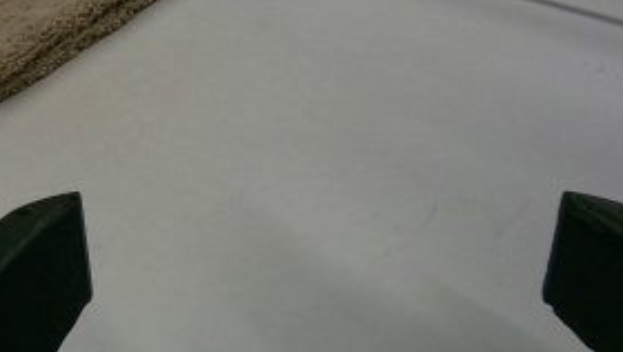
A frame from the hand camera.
At what distance from the camera does pixel x=363, y=243 appear?
(a) 5cm
(b) 3cm
(c) 14cm
(d) 9cm
Answer: (c) 14cm
At what distance from the camera does pixel x=372, y=350 appear?
(a) 13cm
(b) 22cm
(c) 39cm
Answer: (a) 13cm
At what distance from the camera does pixel x=490, y=250 appear?
(a) 14cm
(b) 21cm
Answer: (a) 14cm
